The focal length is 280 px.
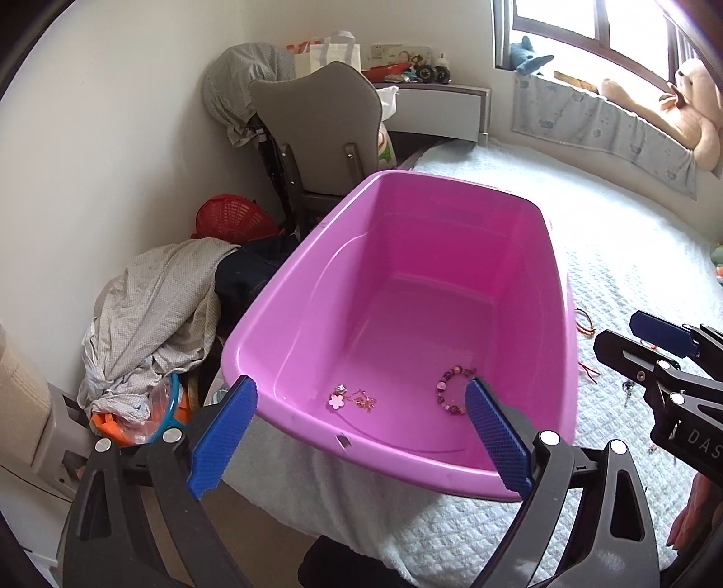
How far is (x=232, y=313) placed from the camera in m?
0.691

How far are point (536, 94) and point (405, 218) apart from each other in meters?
1.176

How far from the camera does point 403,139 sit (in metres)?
0.963

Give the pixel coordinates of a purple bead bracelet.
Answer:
(449, 391)

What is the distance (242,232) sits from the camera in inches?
35.74

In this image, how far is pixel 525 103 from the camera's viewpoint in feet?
2.856

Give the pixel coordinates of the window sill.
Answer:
(591,73)

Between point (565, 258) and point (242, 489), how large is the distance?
2.384ft

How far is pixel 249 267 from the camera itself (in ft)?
2.292

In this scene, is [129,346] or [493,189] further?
[129,346]

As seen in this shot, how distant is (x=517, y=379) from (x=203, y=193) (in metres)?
1.239

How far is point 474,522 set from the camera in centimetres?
22.3

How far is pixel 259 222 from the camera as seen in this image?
35.68 inches

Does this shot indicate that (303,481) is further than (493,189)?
No

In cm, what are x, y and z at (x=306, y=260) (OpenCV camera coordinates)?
(-5.3, -3.9, 25.6)

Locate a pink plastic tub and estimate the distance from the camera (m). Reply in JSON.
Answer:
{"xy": [289, 326], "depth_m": 0.250}

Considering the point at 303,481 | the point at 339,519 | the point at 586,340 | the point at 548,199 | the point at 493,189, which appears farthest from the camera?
the point at 548,199

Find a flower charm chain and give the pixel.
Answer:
(336, 402)

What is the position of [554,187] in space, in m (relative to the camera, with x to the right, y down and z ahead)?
(0.662, -0.394, 0.726)

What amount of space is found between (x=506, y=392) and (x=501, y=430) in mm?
221

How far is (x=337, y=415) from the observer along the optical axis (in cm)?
33.2

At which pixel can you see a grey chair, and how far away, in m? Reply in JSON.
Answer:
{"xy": [321, 135], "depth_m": 0.755}

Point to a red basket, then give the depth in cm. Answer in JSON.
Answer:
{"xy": [230, 220], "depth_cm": 89.3}
